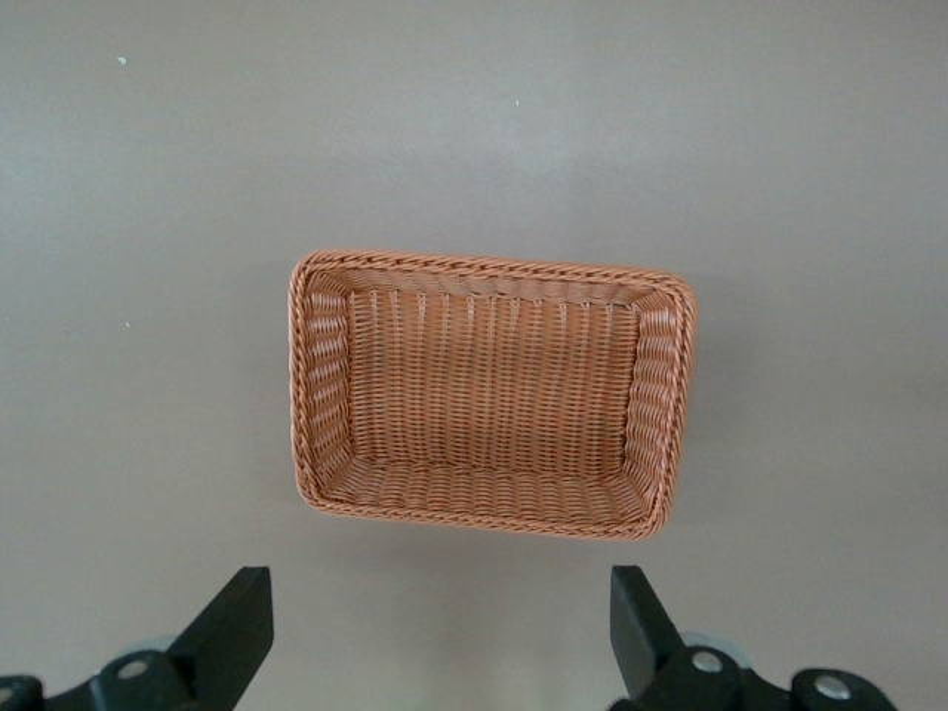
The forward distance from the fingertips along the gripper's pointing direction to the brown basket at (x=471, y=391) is 39.8 cm.
